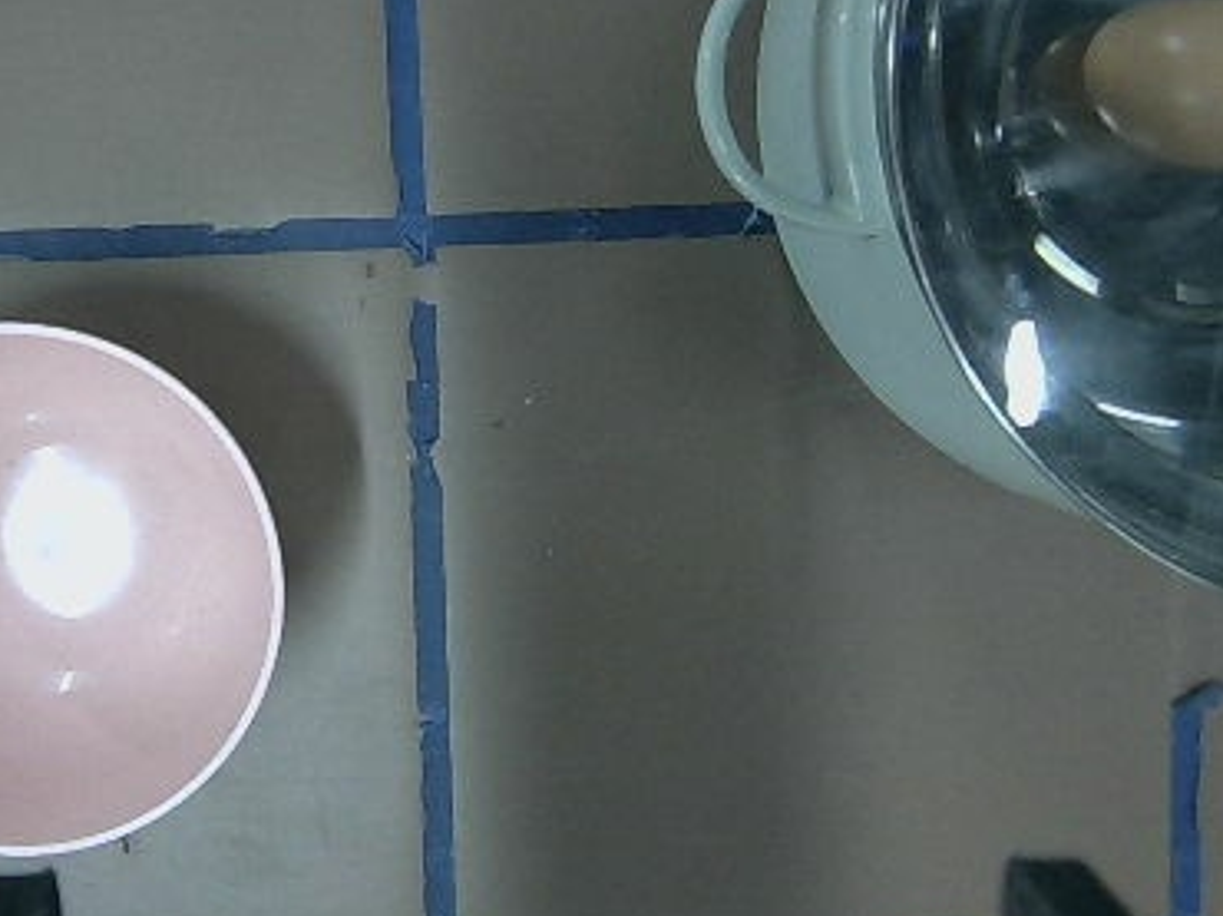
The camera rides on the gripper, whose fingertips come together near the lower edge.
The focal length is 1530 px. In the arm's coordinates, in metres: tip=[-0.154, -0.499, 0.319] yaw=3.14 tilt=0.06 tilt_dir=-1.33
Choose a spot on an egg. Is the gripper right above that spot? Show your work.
Egg: pixel (1198, 81)
Going straight down, the gripper lands at: (466, 489)
Offset right in the picture: about 0.183 m
Offset up in the picture: about 0.110 m
Picture right, in the arm's axes = (cos(yaw), sin(yaw)) = (cos(3.14), sin(3.14)) = (-1.000, 0.002)
Picture up, in the arm's axes = (-sin(yaw), cos(yaw)) = (-0.002, -1.000)
Move = offset right * picture right + offset up * picture up = 0.183 * (-1.000, 0.002) + 0.110 * (-0.002, -1.000) = (-0.183, -0.110) m
New position = tip + move = (-0.154, -0.499) + (-0.183, -0.110) = (-0.337, -0.609) m
Distance to move = sqrt((-0.183)^2 + (-0.110)^2) = 0.214 m
Lined up (within 0.02 m)? 0.214 >= 0.02, so no
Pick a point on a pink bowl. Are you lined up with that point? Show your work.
Pink bowl: pixel (14, 577)
Going straight down, the gripper lands at: (466, 489)
Offset right in the picture: about -0.142 m
Offset up in the picture: about -0.023 m
Picture right, in the arm's axes = (cos(yaw), sin(yaw)) = (cos(3.14), sin(3.14)) = (-1.000, 0.002)
Picture up, in the arm's axes = (-sin(yaw), cos(yaw)) = (-0.002, -1.000)
Move = offset right * picture right + offset up * picture up = -0.142 * (-1.000, 0.002) + (-0.023) * (-0.002, -1.000) = (0.142, 0.023) m
New position = tip + move = (-0.154, -0.499) + (0.142, 0.023) = (-0.012, -0.476) m
Distance to move = sqrt(0.142^2 + 0.023^2) = 0.144 m
Lined up (within 0.02 m)? 0.144 >= 0.02, so no
